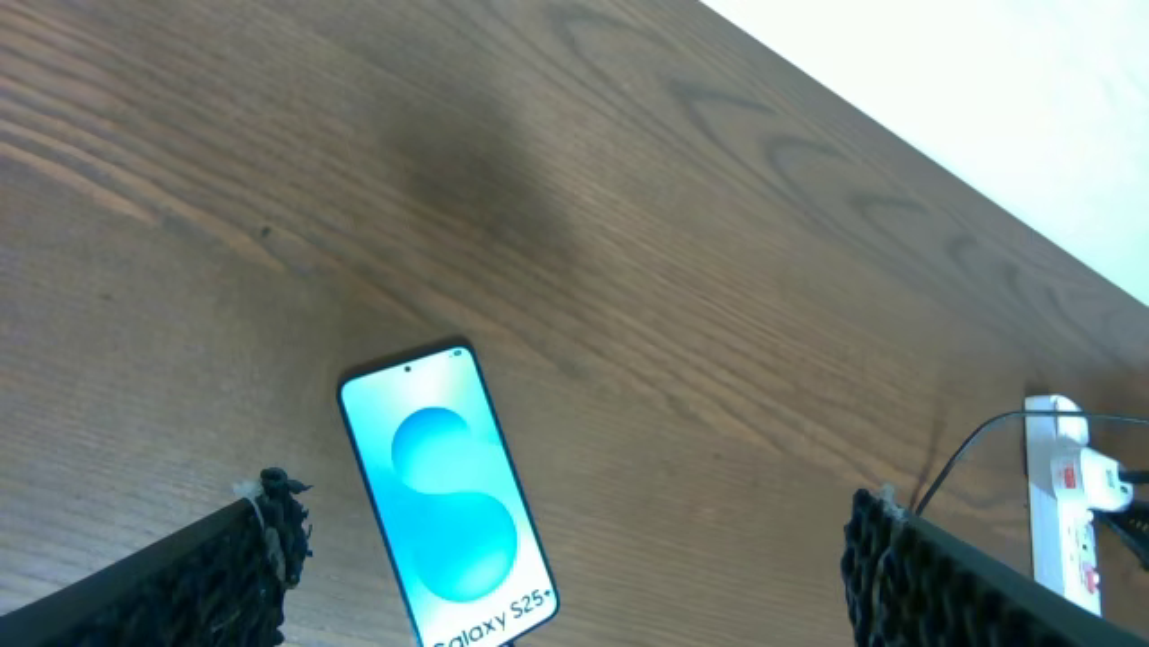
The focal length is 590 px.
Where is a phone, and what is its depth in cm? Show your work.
Location: (437, 468)
Edge pixels: (379, 523), (515, 477)
Span in the image = sqrt((515 - 379)**2 + (523 - 477)**2) = 144 px
Physical span ~ 7.3 cm
Distance = focal length * physical span / span in the image = 590 * 7.3 / 144 = 29.9 cm
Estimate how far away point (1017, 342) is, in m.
0.589
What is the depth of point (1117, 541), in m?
0.585
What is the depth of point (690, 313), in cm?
41.1
